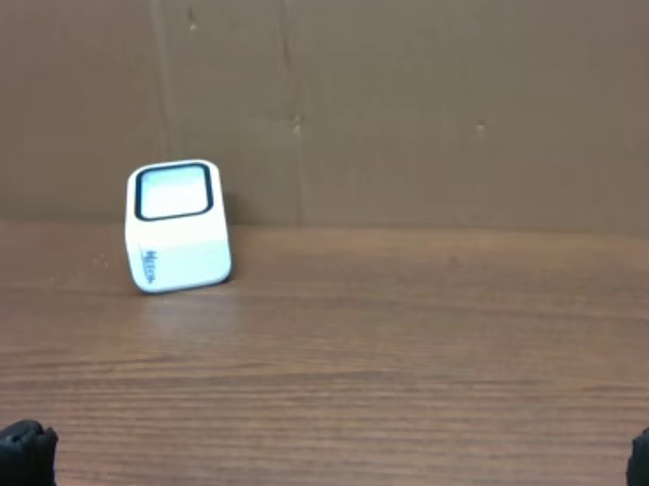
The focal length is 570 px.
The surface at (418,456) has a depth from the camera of 33.3 cm.
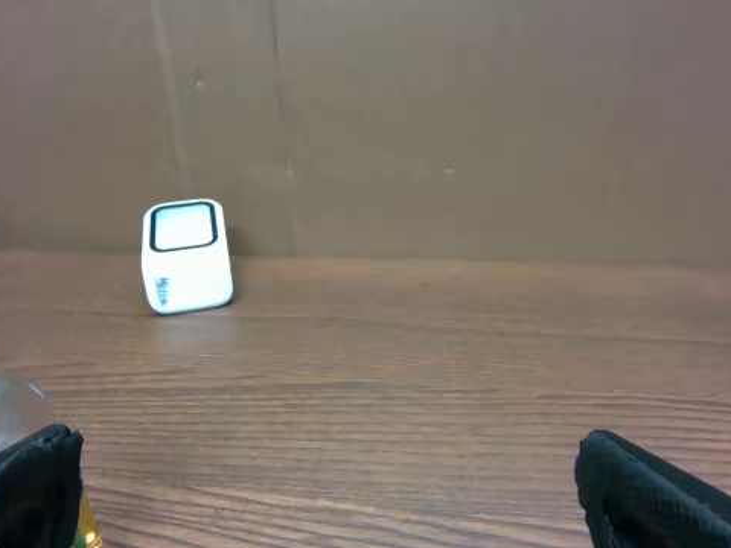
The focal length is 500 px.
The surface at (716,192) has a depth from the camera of 56.2 cm.
